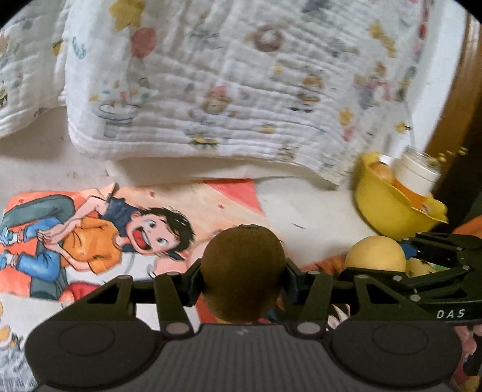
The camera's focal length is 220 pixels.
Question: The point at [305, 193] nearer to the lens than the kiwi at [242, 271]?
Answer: no

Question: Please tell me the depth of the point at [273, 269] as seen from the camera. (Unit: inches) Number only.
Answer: 4.8

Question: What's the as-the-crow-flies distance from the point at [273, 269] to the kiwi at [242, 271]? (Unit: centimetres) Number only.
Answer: 1.9

